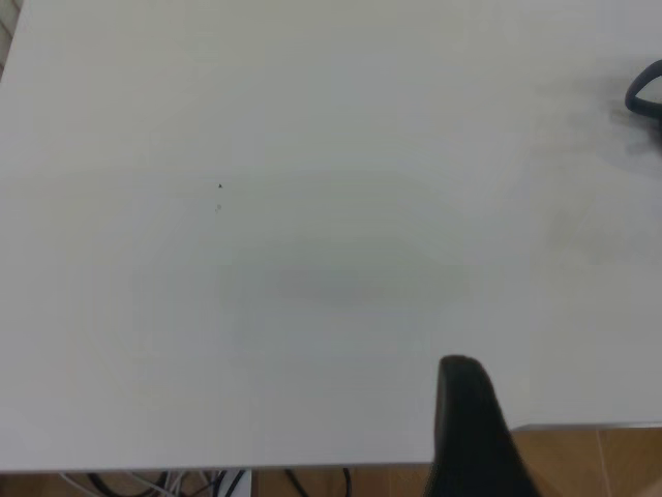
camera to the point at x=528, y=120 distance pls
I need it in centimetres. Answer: 56.9 centimetres.
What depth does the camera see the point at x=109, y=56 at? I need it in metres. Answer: Roughly 0.604 metres from the viewpoint.
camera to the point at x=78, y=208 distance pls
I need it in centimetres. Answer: That's 53.4 centimetres.
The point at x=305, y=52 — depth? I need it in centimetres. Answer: Estimated at 60.5 centimetres.
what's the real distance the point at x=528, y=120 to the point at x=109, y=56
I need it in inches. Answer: They're about 15.5 inches apart.
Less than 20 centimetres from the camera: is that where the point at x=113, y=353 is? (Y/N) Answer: N.
